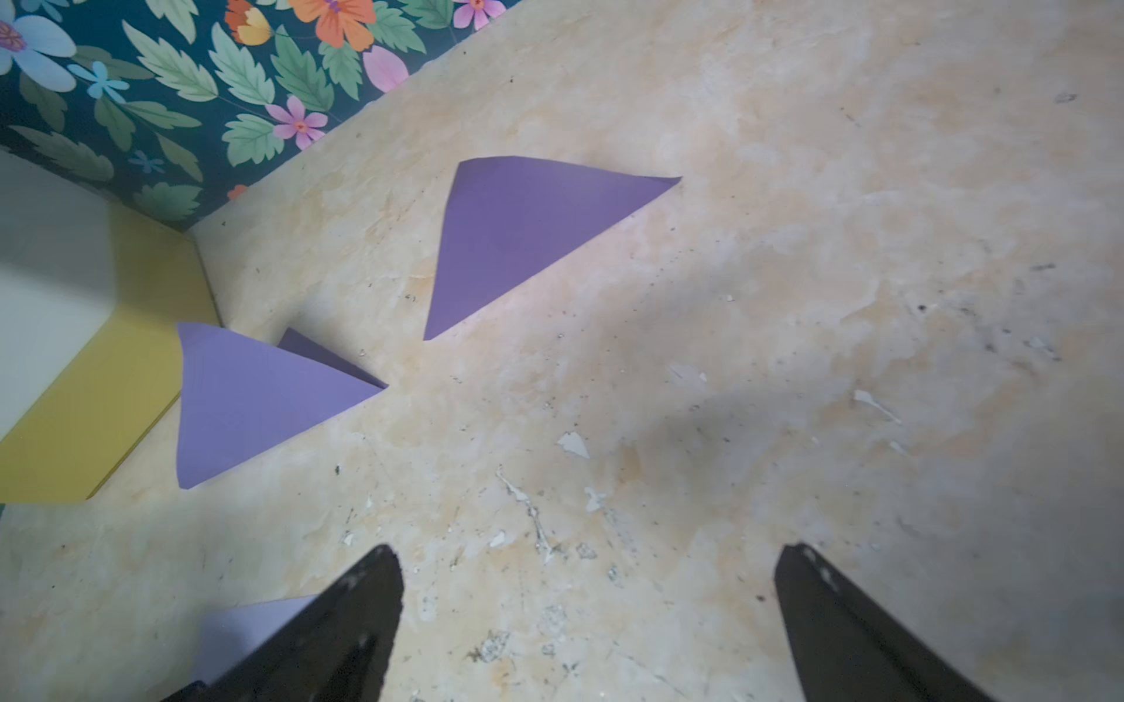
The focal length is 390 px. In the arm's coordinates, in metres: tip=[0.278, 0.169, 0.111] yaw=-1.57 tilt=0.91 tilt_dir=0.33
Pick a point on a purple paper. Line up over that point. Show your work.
Purple paper: pixel (259, 393)
Where the gripper would land: (667, 540)
Error right in the image ~ -0.277 m
Error up in the image ~ 0.081 m
Image right, in the arm's axes = (cos(yaw), sin(yaw)) = (cos(-1.57), sin(-1.57)) = (0.001, -1.000)
Image up, in the arm's axes = (-sin(yaw), cos(yaw)) = (1.000, 0.001)
Move = error right * image right + error up * image up = -0.277 * (0.001, -1.000) + 0.081 * (1.000, 0.001) = (0.081, 0.277) m
Target = tip + move = (0.278, 0.169) + (0.081, 0.277) = (0.359, 0.446) m
Distance to move = sqrt(0.081**2 + 0.277**2) = 0.289 m
Lined up before the move (within 0.02 m)? 0.289 >= 0.02, so no
